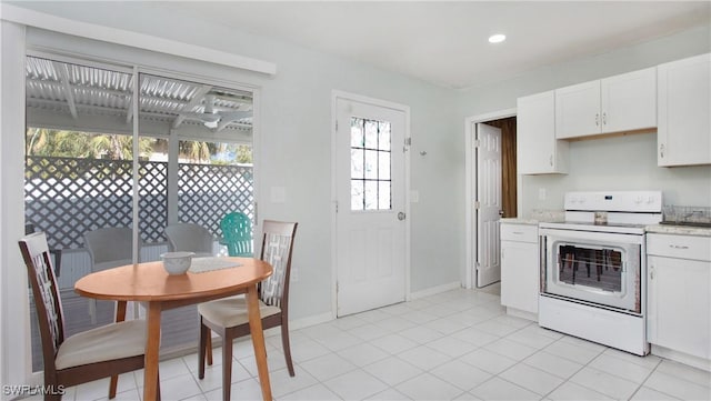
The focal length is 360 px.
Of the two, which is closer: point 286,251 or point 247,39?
point 286,251

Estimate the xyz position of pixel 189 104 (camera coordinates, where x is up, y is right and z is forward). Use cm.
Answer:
(73, -127, 275)

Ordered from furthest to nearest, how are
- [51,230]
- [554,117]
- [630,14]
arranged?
[554,117]
[630,14]
[51,230]

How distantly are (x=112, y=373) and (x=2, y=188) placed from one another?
1.36 meters

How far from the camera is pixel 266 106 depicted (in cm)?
304

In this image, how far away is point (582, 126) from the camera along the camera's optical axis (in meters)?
3.21

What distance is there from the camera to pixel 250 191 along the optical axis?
9.84ft

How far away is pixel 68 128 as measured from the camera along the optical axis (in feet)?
7.49

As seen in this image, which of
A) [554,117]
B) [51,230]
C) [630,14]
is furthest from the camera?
[554,117]

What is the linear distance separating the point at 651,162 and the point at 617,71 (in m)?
0.90

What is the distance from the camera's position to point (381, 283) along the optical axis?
3.83 m

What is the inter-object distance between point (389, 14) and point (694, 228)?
2606 mm

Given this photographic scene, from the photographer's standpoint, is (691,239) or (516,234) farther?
(516,234)

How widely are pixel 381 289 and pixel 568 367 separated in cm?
182

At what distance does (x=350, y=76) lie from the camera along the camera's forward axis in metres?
3.58

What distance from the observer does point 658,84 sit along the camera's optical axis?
9.11ft

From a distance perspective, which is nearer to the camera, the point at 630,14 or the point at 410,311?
the point at 630,14

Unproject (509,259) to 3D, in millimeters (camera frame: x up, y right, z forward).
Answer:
(-574, 1501, 3514)

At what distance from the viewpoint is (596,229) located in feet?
9.34

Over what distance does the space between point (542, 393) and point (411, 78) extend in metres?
3.24

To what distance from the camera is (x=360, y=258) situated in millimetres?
3660

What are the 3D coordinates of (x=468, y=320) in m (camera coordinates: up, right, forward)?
(-1.13, 1.06, 3.38)

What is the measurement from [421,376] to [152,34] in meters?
2.95
